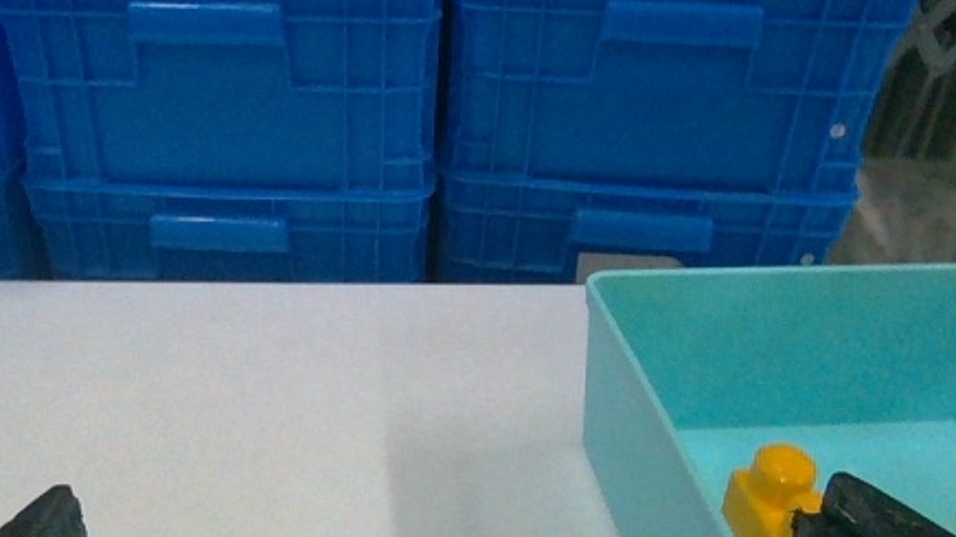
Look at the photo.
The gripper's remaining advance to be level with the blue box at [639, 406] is 22.6 cm.
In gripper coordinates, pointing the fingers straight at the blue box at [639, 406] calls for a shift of 10.4 cm right and 16.0 cm down.
